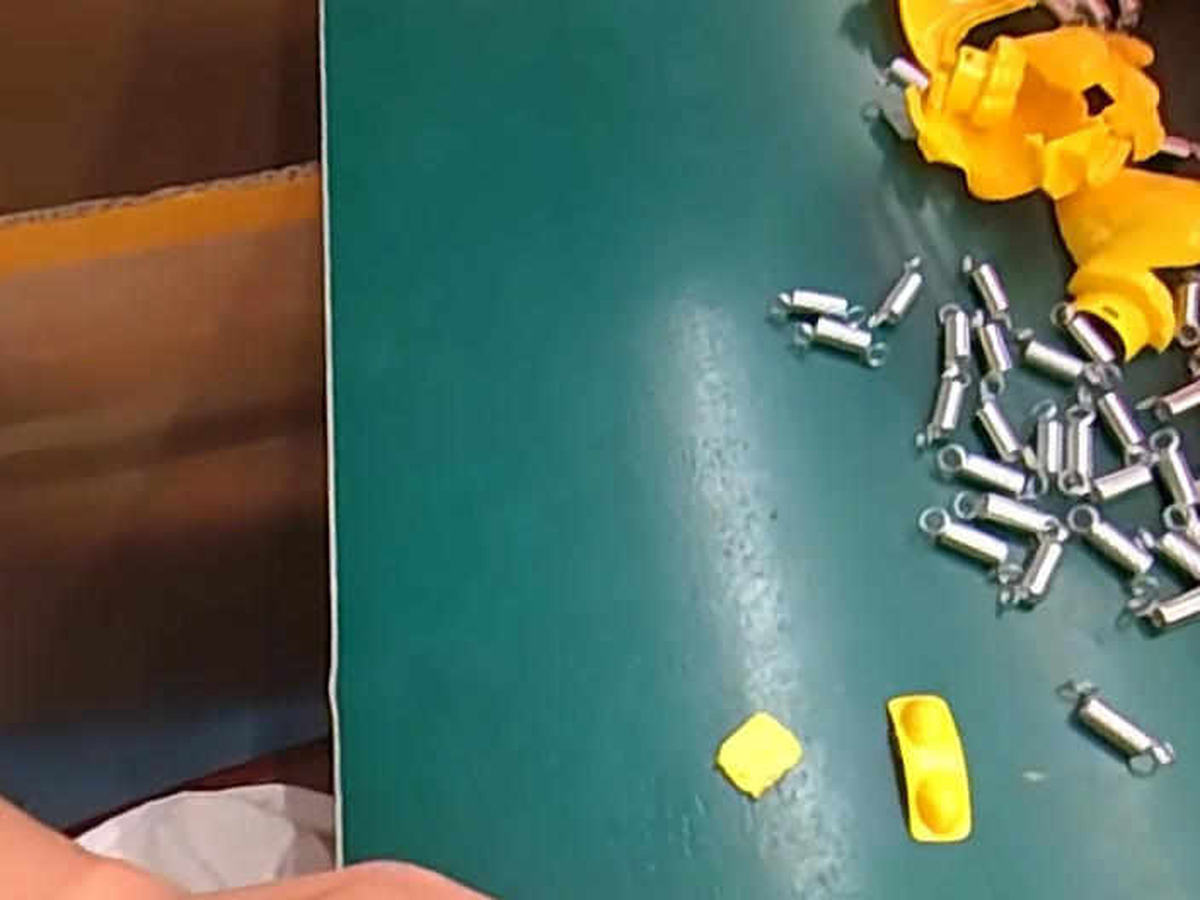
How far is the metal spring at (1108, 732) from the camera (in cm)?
26.1
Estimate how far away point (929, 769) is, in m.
0.25
